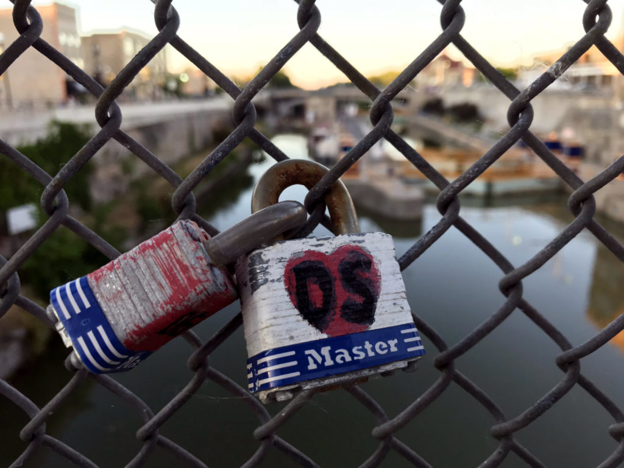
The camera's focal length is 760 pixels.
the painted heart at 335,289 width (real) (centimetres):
2
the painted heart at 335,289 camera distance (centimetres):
18
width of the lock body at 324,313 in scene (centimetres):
4
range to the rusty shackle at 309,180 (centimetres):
19
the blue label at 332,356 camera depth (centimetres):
18
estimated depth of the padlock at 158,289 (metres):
0.17
